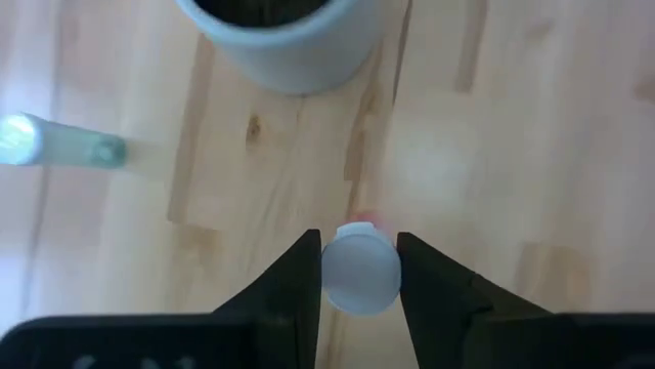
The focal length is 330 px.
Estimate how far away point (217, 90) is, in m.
0.211
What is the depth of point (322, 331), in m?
0.205
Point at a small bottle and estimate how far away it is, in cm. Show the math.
Location: (360, 269)
Edge pixels: (361, 221), (361, 315)
Size in the image = 315 - 221 = 94 px
Actual size ≈ 2.8 cm
Depth = focal length * actual size / size in the image = 330 * 2.8 / 94 = 9.8 cm
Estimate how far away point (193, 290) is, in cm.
21.4
